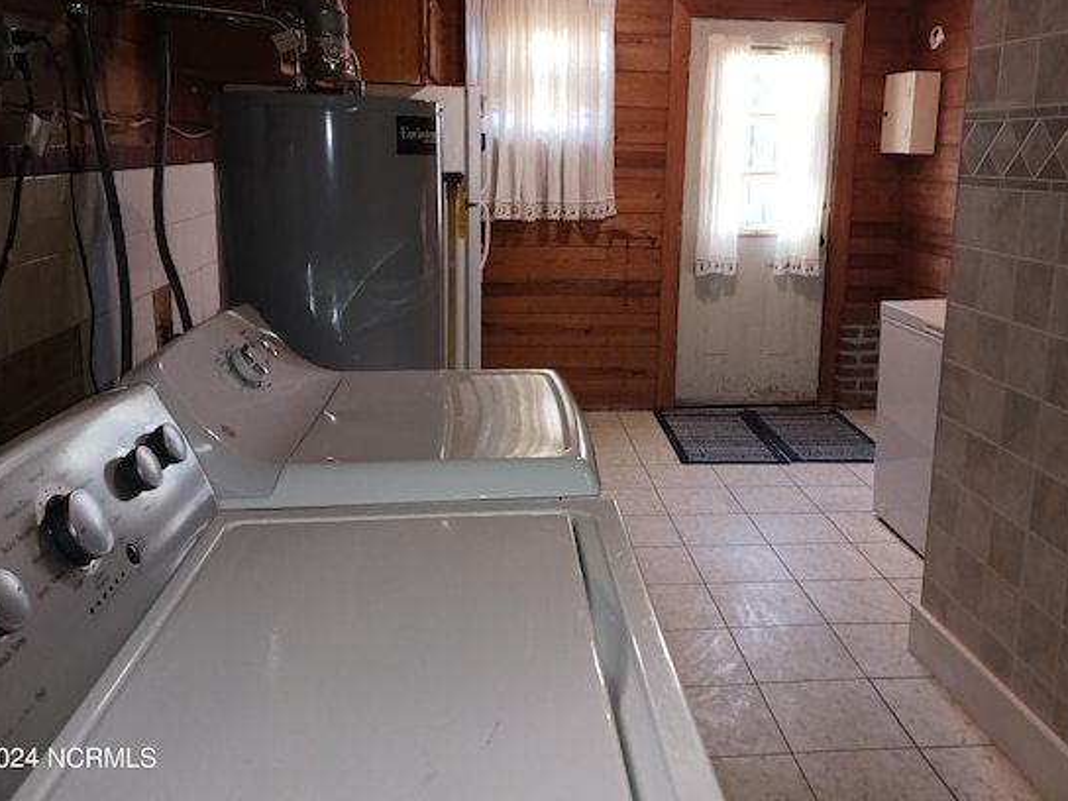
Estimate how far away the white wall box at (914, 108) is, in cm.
430.5
